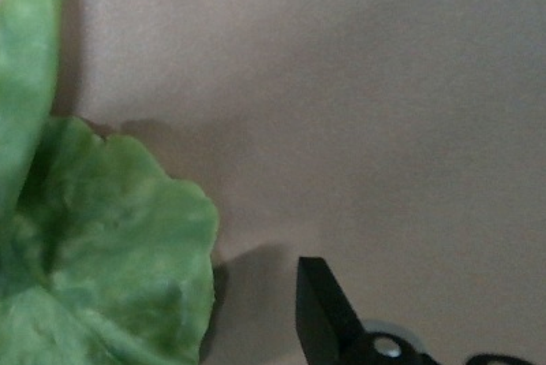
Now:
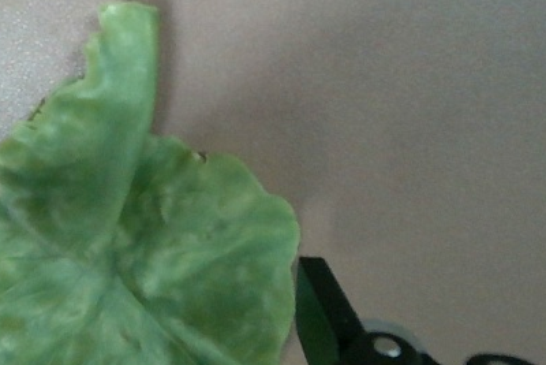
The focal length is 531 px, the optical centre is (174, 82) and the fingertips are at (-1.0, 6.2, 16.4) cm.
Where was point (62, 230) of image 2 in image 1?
out of view
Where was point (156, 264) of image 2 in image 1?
[64, 253]
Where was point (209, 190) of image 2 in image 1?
[111, 175]
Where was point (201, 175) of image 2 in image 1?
[102, 159]
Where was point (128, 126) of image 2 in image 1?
[26, 107]
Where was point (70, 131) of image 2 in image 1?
out of view
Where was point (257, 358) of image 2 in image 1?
[178, 352]
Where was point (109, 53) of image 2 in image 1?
[7, 27]
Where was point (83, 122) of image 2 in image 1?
out of view
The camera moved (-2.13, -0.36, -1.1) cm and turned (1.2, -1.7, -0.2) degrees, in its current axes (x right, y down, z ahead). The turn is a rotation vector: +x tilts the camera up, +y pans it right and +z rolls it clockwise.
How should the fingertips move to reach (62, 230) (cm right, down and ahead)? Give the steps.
Same point in image 1: out of view, so can't triangulate
Depth ≈ 15.7 cm
Right of the camera = (x - centre x) × depth / focal length = (62 - 174) × 15.7 / 531 = -3.3 cm
Down from the camera = (y - centre y) × depth / focal length = (230 - 82) × 15.7 / 531 = 4.4 cm
From the fingertips = (right, down, depth) - fingertips = (-3.3, 4.4, 15.7) - (-1.0, 6.2, 16.4) = (-2.3, -1.8, -0.7) cm
Would the fingertips close on that exact spot? no
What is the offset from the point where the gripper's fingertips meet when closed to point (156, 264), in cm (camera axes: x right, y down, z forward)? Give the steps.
Same point in image 1: (64, 253)
Lens distortion: small
Corrected for the turn = (64, 253) rotated by (-1.2, 1.7, 0.2) degrees = (79, 264)
Parallax in x = 79 - 156 = -77 px
Pixels from centre = 79 - 174 = -95 px
Depth = (focal length × move right - pixels from centre × move ahead) / parallax = (531 × (-2.13) - (-95) × (-1.1)) / (-77) = (-1131.03 - 104.5) / (-77) = -1235.53 / (-77) = 16.0 cm
Right of the camera = (x - centre x) × depth / focal length = (156 - 174) × 16.0 / 531 = -0.5 cm
Down from the camera = (y - centre y) × depth / focal length = (264 - 82) × 16.0 / 531 = 5.5 cm
From the fingertips = (right, down, depth) - fingertips = (-0.5, 5.5, 16.0) - (-1.0, 6.2, 16.4) = (0.5, -0.7, -0.4) cm
Would the fingertips close on that exact spot? yes
